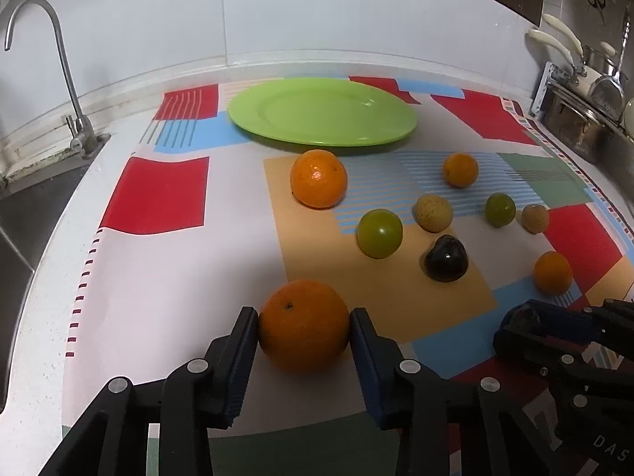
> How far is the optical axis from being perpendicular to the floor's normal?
Approx. 48 degrees.
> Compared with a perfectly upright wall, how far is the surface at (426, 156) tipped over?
Approx. 90 degrees.
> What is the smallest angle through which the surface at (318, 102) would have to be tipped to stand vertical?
Approx. 86 degrees.
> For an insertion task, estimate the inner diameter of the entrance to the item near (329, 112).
Approx. 0.19 m.
